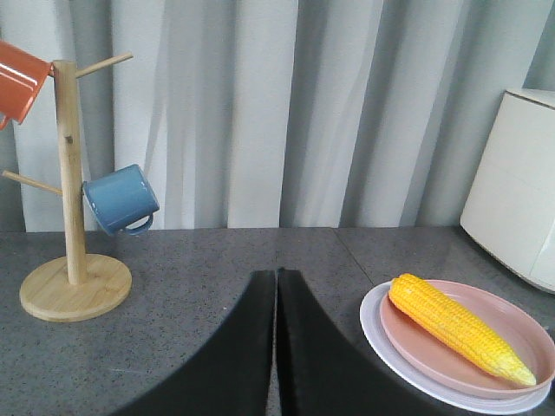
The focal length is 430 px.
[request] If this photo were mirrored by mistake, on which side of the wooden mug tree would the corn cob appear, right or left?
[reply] left
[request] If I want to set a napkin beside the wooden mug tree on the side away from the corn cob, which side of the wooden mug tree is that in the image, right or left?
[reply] left
